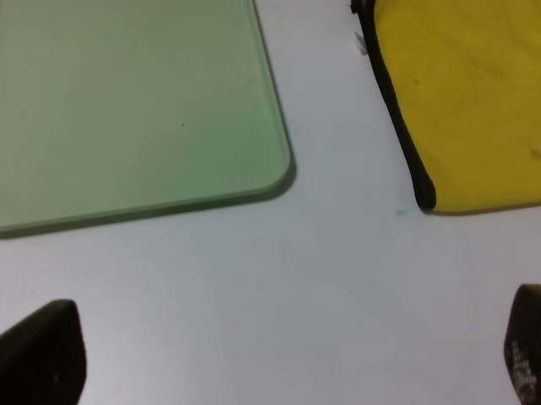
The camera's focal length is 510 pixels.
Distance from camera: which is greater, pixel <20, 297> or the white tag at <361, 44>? The white tag at <361, 44>.
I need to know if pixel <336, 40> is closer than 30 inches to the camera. Yes.
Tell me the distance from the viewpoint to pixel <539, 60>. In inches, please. 19.5 inches.
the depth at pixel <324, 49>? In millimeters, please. 509 millimeters.
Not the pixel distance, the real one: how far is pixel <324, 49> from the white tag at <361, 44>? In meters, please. 0.038 meters.
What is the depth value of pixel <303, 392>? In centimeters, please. 33.2 centimeters.
